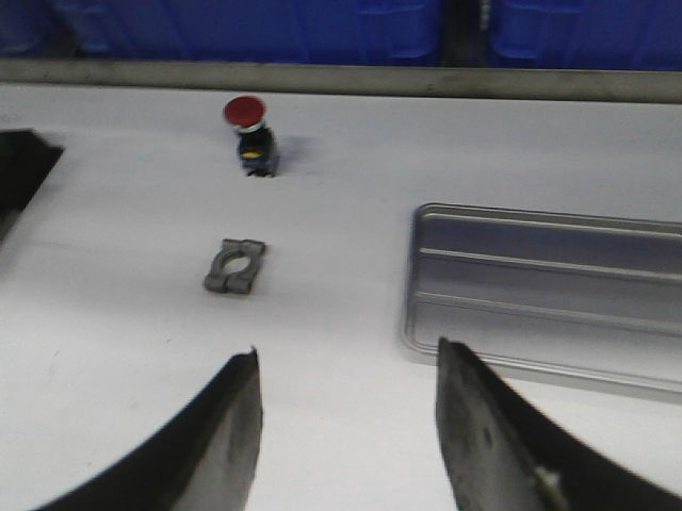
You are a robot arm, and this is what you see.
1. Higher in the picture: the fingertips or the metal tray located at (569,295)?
the metal tray located at (569,295)
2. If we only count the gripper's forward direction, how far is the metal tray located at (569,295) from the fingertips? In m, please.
0.277 metres
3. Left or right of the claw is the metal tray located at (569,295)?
right
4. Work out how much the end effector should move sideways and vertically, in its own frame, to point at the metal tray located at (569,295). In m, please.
right 0.177 metres, then down 0.112 metres
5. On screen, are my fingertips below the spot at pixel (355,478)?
no
